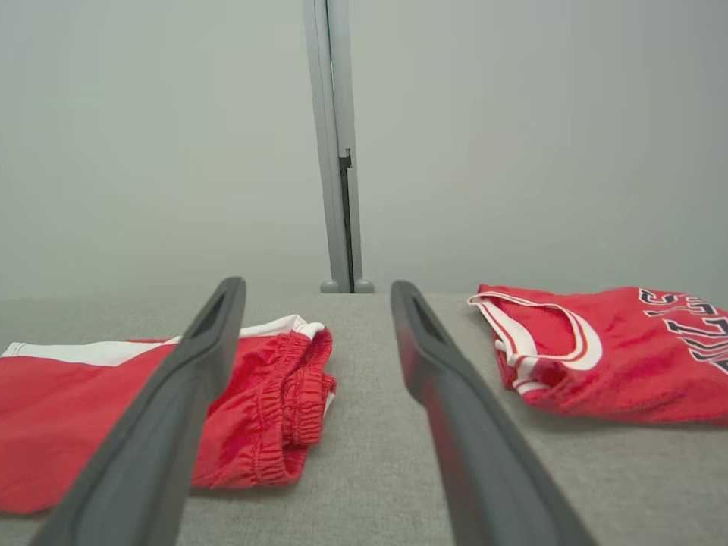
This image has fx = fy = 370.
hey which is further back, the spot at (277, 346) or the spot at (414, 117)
spot at (414, 117)

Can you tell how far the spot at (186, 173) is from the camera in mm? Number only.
705

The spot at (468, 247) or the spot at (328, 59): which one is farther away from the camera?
spot at (468, 247)

